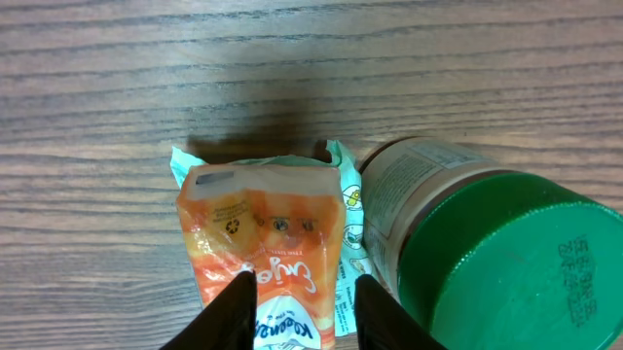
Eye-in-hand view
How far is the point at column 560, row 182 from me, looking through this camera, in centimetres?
roughly 17.5 cm
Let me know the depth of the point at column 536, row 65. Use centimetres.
roughly 15.3 cm
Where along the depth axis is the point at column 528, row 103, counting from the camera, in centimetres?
roughly 15.9 cm
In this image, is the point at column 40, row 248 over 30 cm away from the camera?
no
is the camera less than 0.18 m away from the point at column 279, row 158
yes
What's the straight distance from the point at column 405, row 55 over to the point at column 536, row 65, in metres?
roughly 0.068 m
